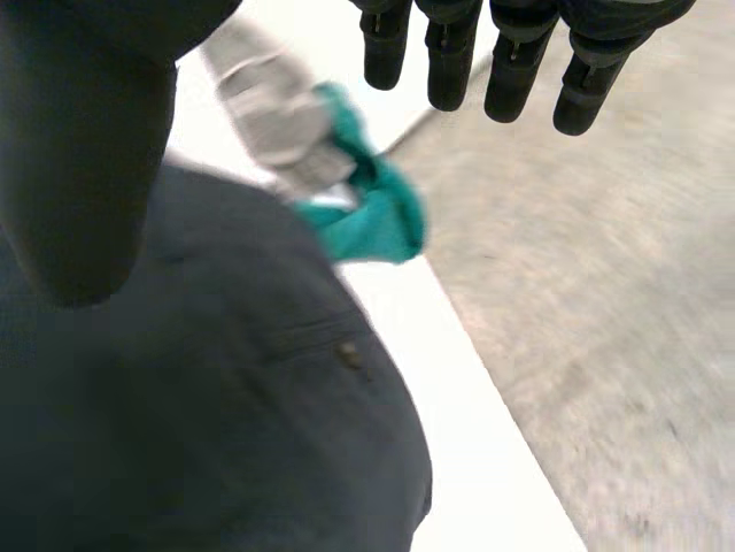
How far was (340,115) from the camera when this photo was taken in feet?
1.967

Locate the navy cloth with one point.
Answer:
[208,437]

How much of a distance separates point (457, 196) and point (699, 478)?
546 mm

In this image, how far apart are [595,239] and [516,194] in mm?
158

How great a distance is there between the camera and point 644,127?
0.674m

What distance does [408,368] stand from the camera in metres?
0.475

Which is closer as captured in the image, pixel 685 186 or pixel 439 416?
pixel 439 416

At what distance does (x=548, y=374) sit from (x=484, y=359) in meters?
0.100

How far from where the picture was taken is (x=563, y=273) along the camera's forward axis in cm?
68.1

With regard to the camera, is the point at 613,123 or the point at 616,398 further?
the point at 613,123

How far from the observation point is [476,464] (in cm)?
45.6

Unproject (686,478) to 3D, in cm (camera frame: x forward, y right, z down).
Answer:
(51.9, 37.3, 23.9)

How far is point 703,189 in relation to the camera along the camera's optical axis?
601 millimetres

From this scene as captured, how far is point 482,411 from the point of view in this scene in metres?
0.575

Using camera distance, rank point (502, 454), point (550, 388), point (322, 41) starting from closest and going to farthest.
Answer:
point (502, 454)
point (550, 388)
point (322, 41)

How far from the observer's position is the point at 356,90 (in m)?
0.865

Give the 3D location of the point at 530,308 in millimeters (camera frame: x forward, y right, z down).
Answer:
(695, 256, 56)

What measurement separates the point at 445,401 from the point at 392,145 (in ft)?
2.119
